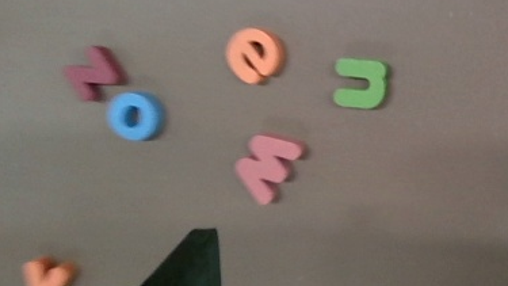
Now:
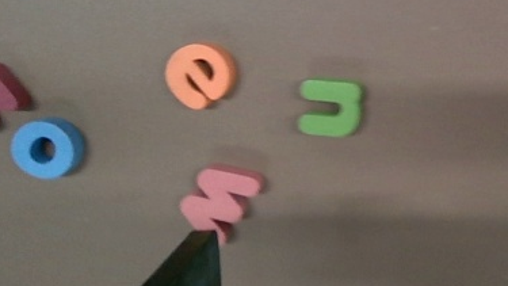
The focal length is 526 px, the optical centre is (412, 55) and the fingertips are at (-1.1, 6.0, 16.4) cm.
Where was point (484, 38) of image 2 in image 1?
[495, 23]
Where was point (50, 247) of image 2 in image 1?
[134, 200]
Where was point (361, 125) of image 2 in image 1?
[386, 98]
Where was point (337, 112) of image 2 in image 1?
[366, 87]
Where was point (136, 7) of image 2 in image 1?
out of view
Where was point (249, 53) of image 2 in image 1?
[295, 36]
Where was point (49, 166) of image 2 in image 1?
[135, 130]
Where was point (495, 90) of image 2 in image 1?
[506, 69]
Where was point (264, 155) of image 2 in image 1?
[305, 124]
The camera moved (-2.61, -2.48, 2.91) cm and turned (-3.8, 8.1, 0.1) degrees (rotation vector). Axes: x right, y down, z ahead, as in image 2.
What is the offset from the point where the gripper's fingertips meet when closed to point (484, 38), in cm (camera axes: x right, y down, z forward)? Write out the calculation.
Same point in image 1: (495, 23)
Lens distortion: small
Without the rotation = (495, 23) rotated by (3.8, -8.1, -0.1) degrees = (420, -12)
Parallax in x = 420 − 484 = -64 px
Pixels from centre = 420 − 412 = 8 px
Depth = (focal length × move right − pixels from centre × move ahead) / parallax = (526 × (-2.61) − 8 × 2.91) / (-64) = (-1372.86 − 23.28) / (-64) = -1396.14 / (-64) = 21.8 cm
Right of the camera = (x − centre x) × depth / focal length = (484 − 412) × 21.8 / 526 = 3.0 cm
Down from the camera = (y − centre y) × depth / focal length = (38 − 55) × 21.8 / 526 = -0.7 cm
Offset = (right, down, depth) − fingertips = (3.0, -0.7, 21.8) − (-1.1, 6.0, 16.4) = (4.1, -6.7, 5.4) cm
Would the fingertips close on that exact spot? no
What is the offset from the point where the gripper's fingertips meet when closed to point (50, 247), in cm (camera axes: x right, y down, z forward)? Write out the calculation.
Same point in image 1: (134, 200)
Lens distortion: small
Without the rotation = (134, 200) rotated by (3.8, -8.1, -0.1) degrees = (37, 175)
Parallax in y = 175 − 247 = -72 px
Pixels from centre = 175 − 55 = 120 px
Depth = (focal length × move down − pixels from centre × move ahead) / parallax = (526 × (-2.48) − 120 × 2.91) / (-72) = (-1304.48 − 349.2) / (-72) = -1653.68 / (-72) = 23.0 cm
Right of the camera ≈ -16.1 cm
Down from the camera ≈ 8.5 cm
Offset = (right, down, depth) − fingertips = (-16.1, 8.5, 23.0) − (-1.1, 6.0, 16.4) = (-15.0, 2.5, 6.6) cm
Would the fingertips close on that exact spot? no
